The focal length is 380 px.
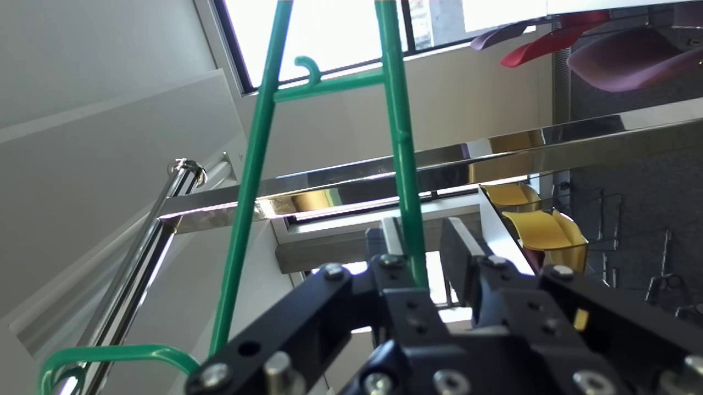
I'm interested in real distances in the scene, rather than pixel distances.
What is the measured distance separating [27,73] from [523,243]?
100.25 inches

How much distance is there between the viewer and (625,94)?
7.443 feet

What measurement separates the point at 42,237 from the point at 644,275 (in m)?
3.084

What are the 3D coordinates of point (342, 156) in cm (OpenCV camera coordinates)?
(-3.3, -38.9, 362.1)

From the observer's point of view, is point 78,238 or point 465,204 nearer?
point 78,238

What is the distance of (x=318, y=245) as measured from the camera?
4.003 metres

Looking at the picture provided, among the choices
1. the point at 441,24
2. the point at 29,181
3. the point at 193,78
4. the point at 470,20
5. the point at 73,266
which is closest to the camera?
the point at 29,181

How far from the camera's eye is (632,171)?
2.321 m

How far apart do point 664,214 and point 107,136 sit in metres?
2.770

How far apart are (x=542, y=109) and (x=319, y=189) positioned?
11.637 feet

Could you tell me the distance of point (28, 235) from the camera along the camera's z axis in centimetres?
104.1

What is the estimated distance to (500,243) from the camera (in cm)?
290.3

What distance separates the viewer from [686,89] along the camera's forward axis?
70.67 inches

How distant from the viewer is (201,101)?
2090 millimetres

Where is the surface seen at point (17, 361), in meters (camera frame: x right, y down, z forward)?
(-0.831, 0.416, 0.951)

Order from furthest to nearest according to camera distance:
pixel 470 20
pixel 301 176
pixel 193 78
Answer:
pixel 470 20 → pixel 193 78 → pixel 301 176

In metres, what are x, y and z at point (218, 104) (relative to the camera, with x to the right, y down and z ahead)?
(-0.775, -0.565, 2.292)

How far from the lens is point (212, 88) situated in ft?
7.302

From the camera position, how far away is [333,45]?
11.262 ft

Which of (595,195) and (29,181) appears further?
(595,195)

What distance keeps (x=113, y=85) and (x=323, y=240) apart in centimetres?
249.4

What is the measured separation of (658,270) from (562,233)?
0.591 metres

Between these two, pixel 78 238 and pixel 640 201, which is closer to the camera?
pixel 78 238
